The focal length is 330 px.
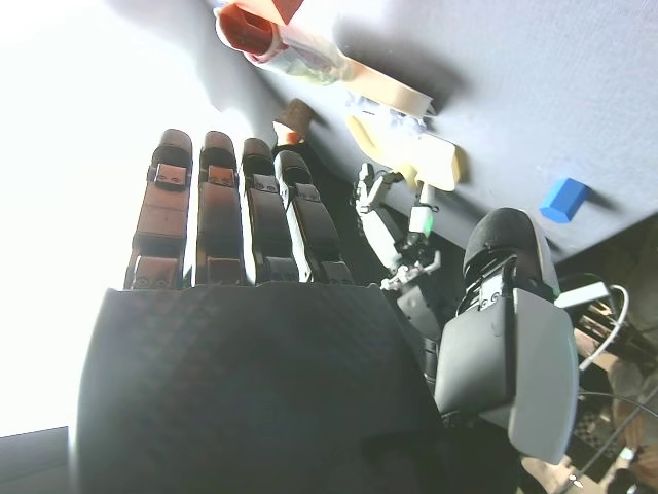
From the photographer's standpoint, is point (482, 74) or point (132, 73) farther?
point (132, 73)

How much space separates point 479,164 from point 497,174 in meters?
0.025

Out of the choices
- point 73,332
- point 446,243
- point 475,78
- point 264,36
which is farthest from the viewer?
point 446,243

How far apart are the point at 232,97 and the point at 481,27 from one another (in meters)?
0.470

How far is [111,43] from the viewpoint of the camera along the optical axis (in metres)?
0.446

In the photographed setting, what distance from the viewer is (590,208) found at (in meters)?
0.351

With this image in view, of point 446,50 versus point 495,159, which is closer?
point 446,50

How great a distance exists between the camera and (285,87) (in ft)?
1.868

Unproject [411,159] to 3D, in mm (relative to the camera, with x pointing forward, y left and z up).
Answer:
(500, -124, 162)

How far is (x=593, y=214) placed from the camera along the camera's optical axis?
1.167ft

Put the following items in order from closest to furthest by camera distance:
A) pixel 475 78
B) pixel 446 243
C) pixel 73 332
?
pixel 475 78 < pixel 73 332 < pixel 446 243

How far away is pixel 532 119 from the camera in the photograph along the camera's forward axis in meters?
0.291

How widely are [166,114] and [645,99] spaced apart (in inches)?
24.38

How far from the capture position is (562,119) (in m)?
0.269

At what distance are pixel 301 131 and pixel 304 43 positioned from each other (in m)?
0.366

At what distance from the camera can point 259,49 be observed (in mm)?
218

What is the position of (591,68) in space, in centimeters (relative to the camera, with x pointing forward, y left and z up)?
(21.5, -18.2, 13.7)

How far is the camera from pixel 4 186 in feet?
1.465

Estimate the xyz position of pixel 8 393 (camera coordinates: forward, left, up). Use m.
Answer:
(0.543, 0.574, -0.229)

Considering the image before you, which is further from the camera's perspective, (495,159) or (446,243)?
(446,243)

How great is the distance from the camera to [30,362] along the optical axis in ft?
1.812

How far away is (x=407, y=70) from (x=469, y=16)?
0.341 feet

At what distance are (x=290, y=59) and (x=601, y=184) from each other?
0.311 meters
